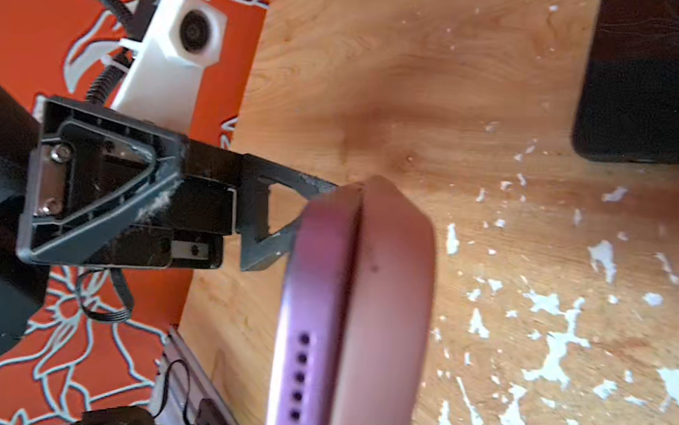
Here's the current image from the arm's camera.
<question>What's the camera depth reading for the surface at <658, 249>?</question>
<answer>Looks like 0.224 m.</answer>
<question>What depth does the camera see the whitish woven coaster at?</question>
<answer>I can't find the whitish woven coaster in this picture.</answer>
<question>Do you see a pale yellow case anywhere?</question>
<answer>no</answer>
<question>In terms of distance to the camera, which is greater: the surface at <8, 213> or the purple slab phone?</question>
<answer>Looks like the surface at <8, 213>.</answer>
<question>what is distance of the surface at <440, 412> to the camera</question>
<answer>0.298 m from the camera.</answer>
